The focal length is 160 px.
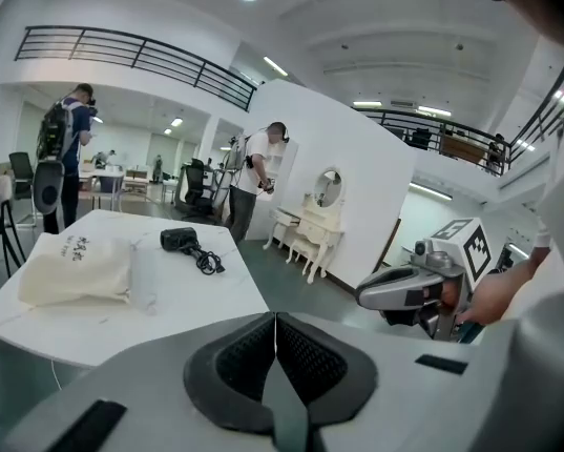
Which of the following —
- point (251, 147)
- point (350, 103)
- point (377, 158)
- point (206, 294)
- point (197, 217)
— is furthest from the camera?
point (350, 103)

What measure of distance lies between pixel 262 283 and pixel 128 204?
3389 millimetres

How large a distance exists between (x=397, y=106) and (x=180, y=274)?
8152 millimetres

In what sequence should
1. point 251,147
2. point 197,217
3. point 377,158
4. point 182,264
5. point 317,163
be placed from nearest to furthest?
point 182,264 → point 251,147 → point 377,158 → point 317,163 → point 197,217

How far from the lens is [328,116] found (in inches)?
95.18

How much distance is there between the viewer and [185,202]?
2596mm

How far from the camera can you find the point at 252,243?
8.974ft

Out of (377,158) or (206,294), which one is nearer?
(206,294)

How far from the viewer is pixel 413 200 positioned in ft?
11.936

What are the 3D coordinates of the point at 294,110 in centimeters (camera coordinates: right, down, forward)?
(27.5, -235.9, 287.5)

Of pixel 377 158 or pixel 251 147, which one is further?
pixel 377 158

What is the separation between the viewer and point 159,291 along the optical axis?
0.304m

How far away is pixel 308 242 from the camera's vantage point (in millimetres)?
2258

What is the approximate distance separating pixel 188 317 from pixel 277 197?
2752 mm

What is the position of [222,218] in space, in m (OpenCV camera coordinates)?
(-1.309, -0.181, 3.332)

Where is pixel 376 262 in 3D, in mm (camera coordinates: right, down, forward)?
(1275, 475, 1936)

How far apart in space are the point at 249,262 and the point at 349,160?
2.081m

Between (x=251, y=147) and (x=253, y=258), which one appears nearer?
(x=251, y=147)

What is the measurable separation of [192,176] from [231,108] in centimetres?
241.6

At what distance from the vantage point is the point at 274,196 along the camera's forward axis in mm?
2869

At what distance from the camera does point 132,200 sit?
2.883 meters

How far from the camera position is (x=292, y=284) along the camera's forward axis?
1.911m

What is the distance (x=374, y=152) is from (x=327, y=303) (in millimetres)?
2112
